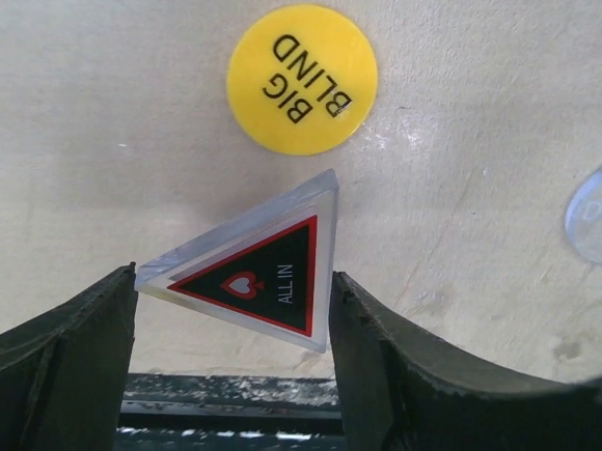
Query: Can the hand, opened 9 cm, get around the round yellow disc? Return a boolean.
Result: True
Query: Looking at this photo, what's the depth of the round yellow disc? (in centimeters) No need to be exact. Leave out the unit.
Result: 15
